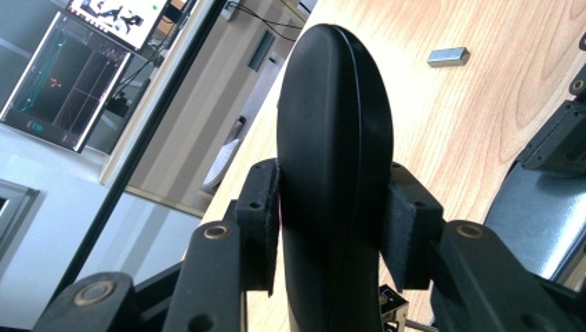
(1) Which sits closer to the camera, the spot at pixel <409, 296> or the spot at pixel <212, 71>, in this frame?
Solution: The nearer one is the spot at pixel <409, 296>.
(2) Find which of the spot at pixel <100, 266> and the spot at pixel <398, 118> lies farther from the camera.
Solution: I think the spot at pixel <100, 266>.
(3) Tell me the distance from the viewpoint to the spot at pixel <563, 274>.
Solution: I'd say 0.5 feet.
